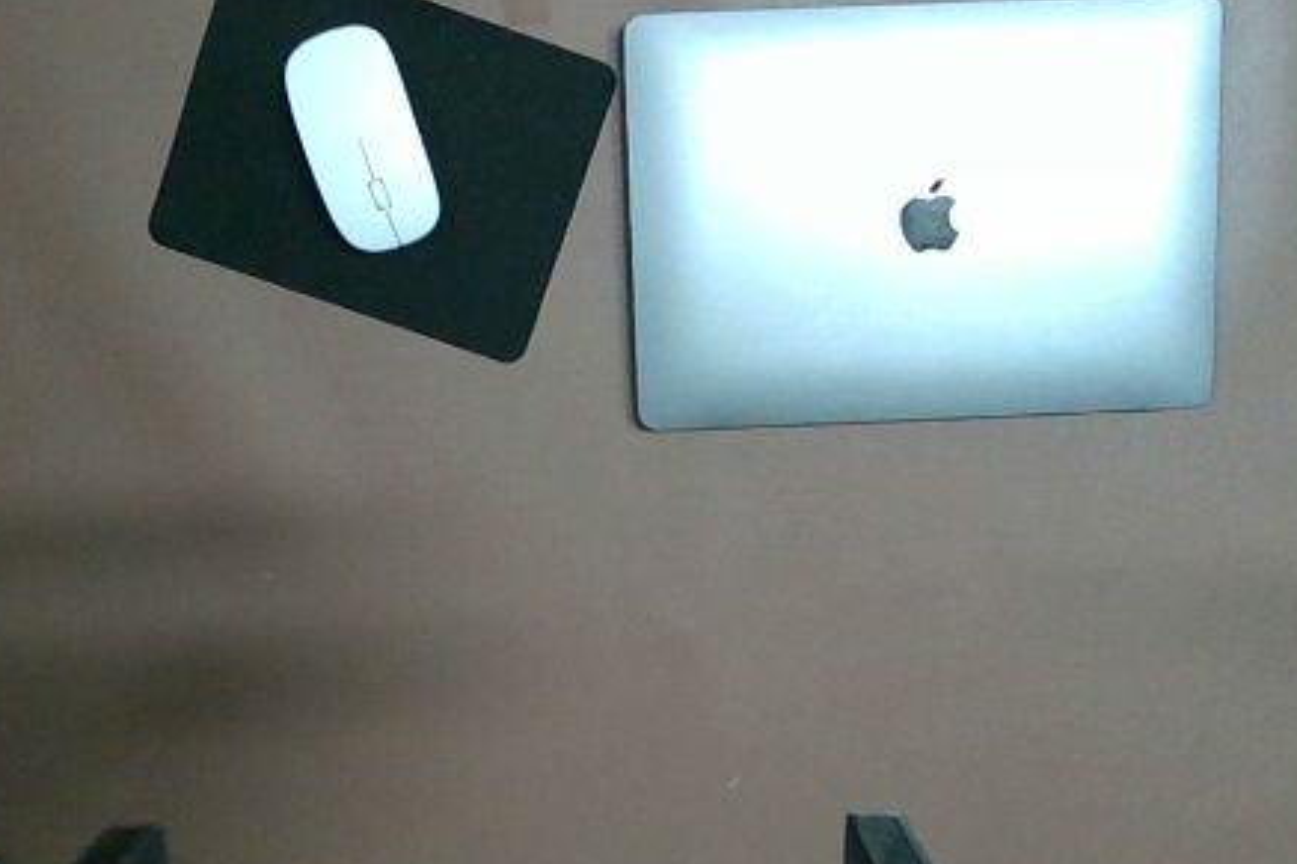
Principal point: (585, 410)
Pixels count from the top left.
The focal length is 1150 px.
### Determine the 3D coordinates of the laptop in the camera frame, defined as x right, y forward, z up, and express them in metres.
[0.183, 0.588, 0.105]

